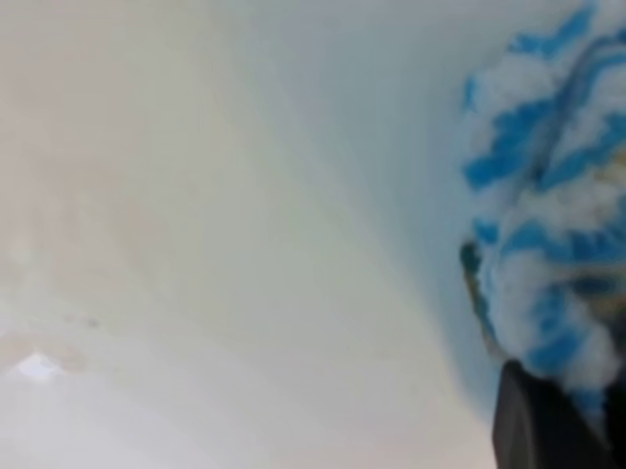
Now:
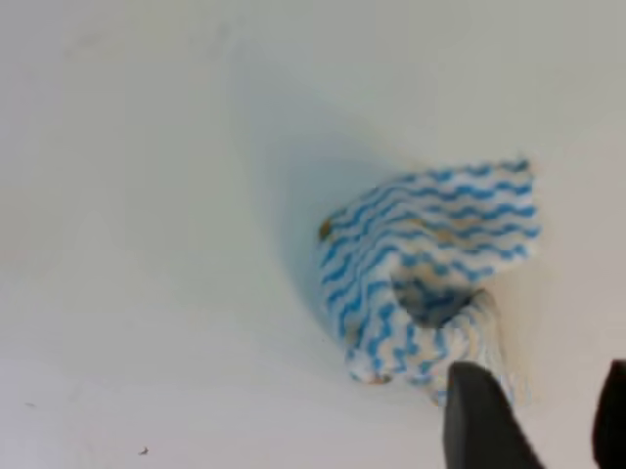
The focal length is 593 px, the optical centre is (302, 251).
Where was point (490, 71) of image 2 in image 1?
out of view
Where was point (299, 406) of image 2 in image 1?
[19, 432]
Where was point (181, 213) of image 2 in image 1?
out of view
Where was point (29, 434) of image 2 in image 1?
out of view
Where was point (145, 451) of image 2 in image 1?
out of view
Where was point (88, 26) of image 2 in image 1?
out of view
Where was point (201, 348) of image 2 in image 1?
out of view
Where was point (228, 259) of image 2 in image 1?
out of view
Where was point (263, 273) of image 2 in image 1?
out of view
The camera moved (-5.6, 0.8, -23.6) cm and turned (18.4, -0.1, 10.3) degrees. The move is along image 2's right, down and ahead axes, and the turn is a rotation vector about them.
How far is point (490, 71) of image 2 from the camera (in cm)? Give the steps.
In image 1: out of view, so can't triangulate
Depth ~ 36.2 cm
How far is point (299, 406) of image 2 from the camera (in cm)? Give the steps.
In image 1: (19, 432)
Lens distortion: small
Without the rotation = (19, 432) rotated by (-18.4, 0.1, -10.3) degrees = (30, 733)
Shift in y = 733 - 406 = 327 px
Pixels from centre = 733 - 251 = 482 px
Depth = (focal length * move down - pixels from centre * move ahead) / shift = (593 * 0.8 - 482 * (-23.6)) / 327 = (474.4 - (-11375.2)) / 327 = 11849.6 / 327 = 36.2 cm
